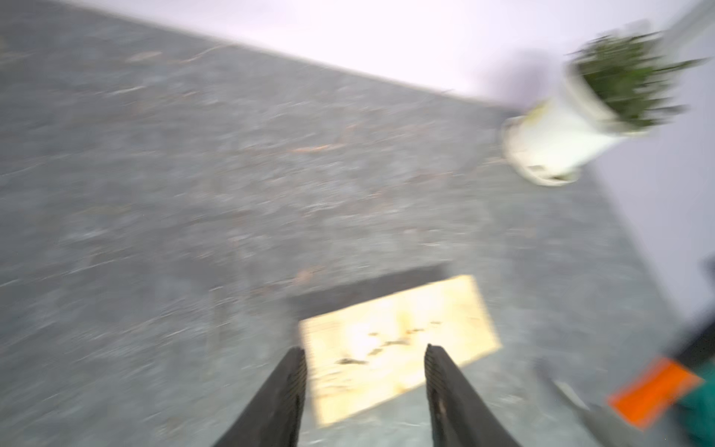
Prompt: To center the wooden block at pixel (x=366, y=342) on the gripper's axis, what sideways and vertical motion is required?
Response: right: 0.005m, down: 0.113m

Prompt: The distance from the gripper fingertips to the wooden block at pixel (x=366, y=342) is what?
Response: ~0.151m

